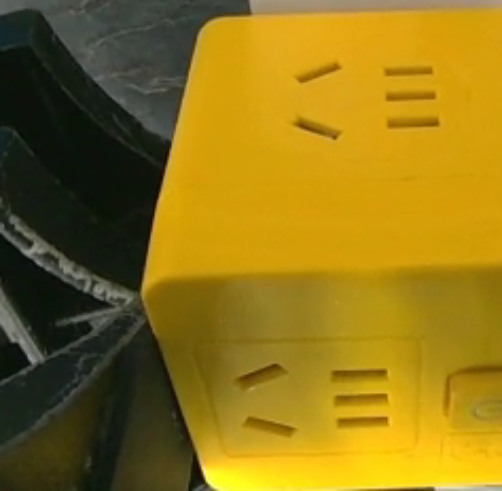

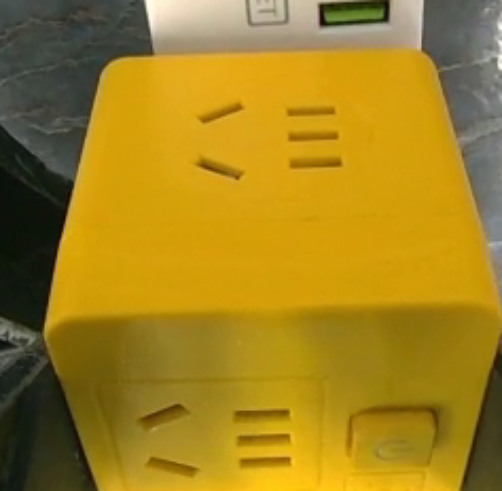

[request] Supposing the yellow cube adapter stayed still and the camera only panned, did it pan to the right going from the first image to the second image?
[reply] Yes.
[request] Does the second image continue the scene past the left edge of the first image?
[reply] No.
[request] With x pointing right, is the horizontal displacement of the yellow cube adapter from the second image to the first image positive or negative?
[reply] Positive.
